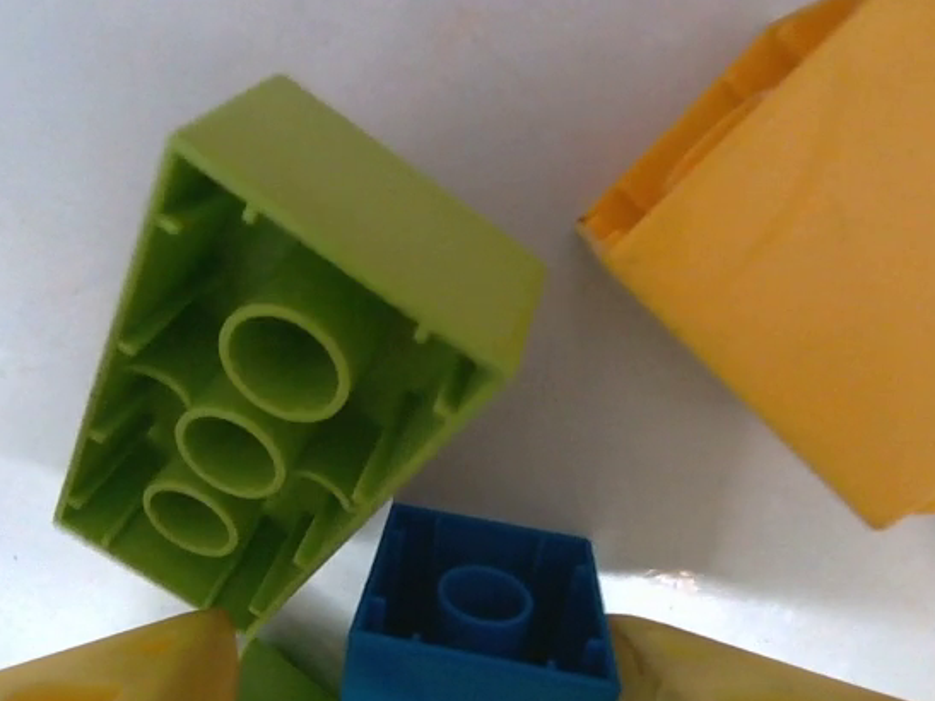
is the green lego located at (320, 315) thinner than 2 centimetres across
No
Measure the green lego located at (320, 315) for me, longest side. No need to be exact. Answer in a sentence.
The estimated length of the green lego located at (320, 315) is 6 centimetres.
